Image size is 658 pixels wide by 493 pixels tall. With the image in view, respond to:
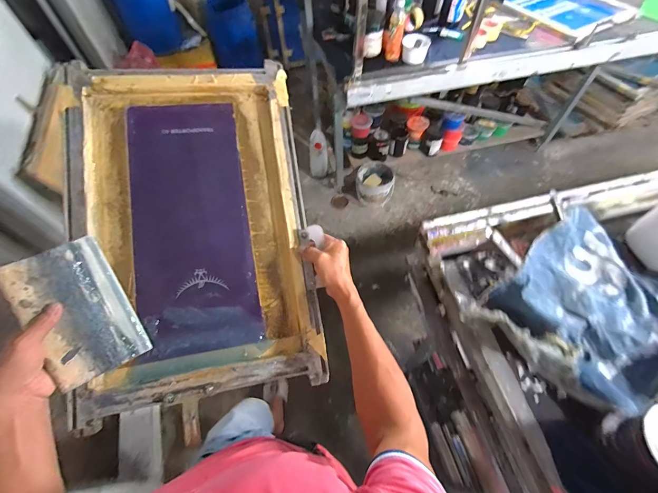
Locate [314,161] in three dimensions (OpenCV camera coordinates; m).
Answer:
(-0.086, -0.500, 1.839)

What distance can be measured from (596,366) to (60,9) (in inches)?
113.32

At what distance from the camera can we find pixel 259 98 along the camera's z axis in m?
0.658

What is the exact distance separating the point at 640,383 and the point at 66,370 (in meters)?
0.989

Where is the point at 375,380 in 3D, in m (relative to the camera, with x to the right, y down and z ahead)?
(0.067, 0.193, 0.449)

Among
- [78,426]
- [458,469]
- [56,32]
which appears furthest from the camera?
[56,32]

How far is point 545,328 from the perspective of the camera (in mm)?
651

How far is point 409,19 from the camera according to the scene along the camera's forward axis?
139.0cm

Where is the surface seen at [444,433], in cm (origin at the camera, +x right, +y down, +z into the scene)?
(39.3, 63.4, 105.5)

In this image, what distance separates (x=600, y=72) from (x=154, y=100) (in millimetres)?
2181

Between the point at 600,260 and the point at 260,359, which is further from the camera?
the point at 600,260

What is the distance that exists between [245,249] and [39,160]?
80.7 centimetres

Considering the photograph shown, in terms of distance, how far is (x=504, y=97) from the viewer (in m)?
1.910

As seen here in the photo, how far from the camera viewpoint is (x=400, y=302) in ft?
4.966

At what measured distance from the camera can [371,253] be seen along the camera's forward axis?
171.1 centimetres

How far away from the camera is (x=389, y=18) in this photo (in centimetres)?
121.3

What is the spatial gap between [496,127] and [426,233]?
1489 millimetres

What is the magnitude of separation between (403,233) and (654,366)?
1243 millimetres

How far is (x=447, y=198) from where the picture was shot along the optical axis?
1.886 m

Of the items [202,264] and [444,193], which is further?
[444,193]

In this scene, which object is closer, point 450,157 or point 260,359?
point 260,359

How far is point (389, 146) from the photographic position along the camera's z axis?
178.2 centimetres

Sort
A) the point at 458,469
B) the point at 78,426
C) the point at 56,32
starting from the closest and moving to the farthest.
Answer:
the point at 78,426
the point at 458,469
the point at 56,32
